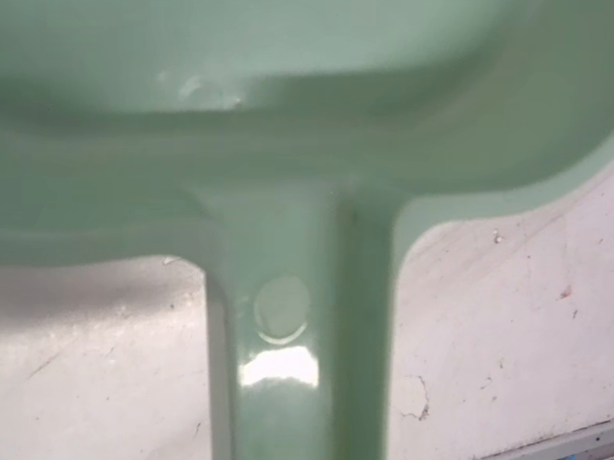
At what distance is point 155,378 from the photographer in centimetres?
15.8

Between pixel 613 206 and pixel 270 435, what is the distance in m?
0.189

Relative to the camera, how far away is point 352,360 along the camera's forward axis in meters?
0.087

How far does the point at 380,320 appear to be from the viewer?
0.271 feet

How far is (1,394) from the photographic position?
0.456 ft

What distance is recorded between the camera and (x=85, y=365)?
0.148 m

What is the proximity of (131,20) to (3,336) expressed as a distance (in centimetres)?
9.2

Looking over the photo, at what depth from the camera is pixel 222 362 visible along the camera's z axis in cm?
7.8

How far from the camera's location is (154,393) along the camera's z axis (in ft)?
0.523

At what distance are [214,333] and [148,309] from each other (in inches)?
3.29

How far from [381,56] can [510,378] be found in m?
0.160

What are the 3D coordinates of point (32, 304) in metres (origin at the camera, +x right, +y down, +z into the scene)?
(-0.076, 0.019, 0.137)

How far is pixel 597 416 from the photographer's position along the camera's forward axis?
25.6 cm

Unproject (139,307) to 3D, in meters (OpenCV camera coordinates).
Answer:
(-0.050, 0.021, 0.151)

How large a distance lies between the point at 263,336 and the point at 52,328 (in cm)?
8.9

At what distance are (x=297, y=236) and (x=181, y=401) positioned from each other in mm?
105

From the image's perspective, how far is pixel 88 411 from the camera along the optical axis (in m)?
0.152

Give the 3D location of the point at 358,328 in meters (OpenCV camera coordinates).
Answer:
(0.007, 0.015, 0.085)
